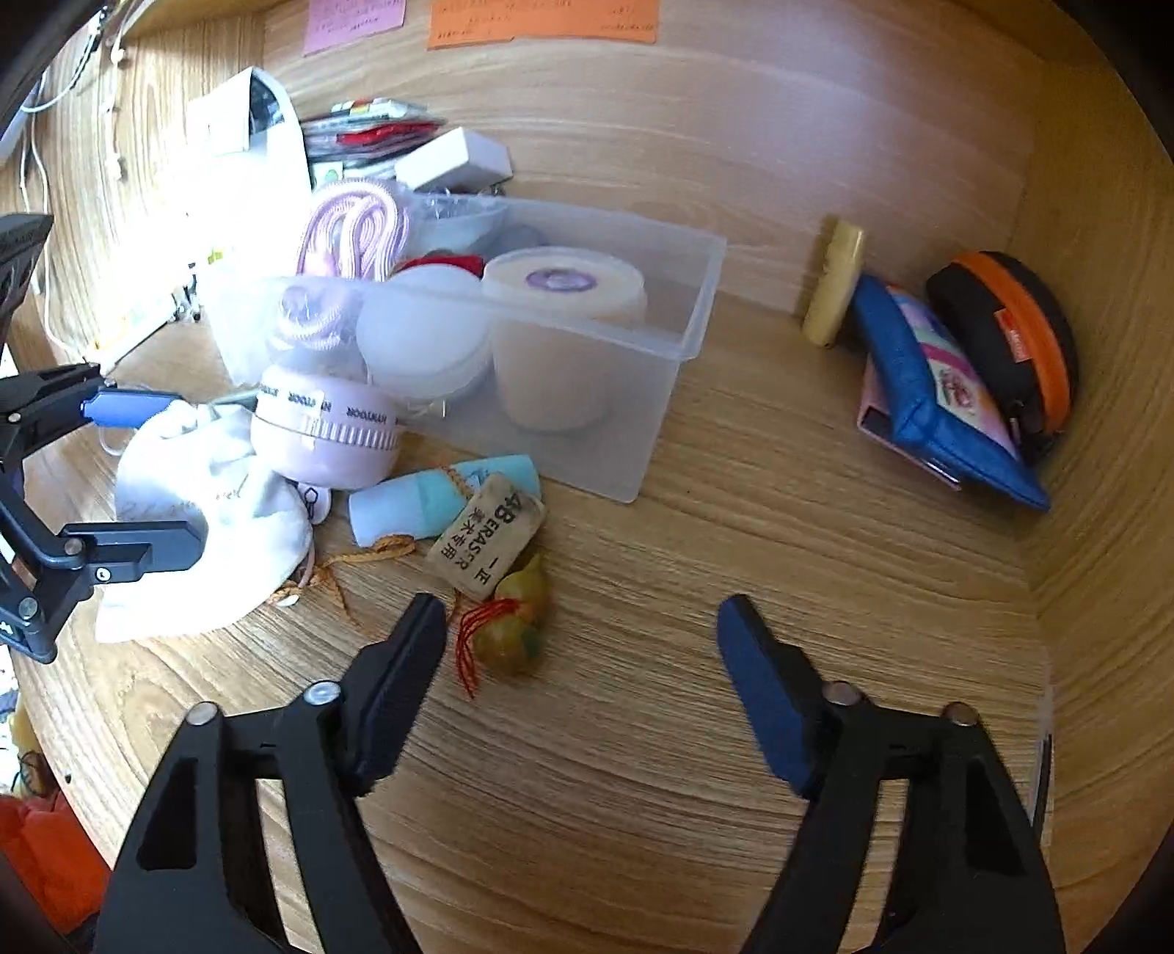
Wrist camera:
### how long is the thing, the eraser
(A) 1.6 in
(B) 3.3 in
A

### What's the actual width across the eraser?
1.0 in

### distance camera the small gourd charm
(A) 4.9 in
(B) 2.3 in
A

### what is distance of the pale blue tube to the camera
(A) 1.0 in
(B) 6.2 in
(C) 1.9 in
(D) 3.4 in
B

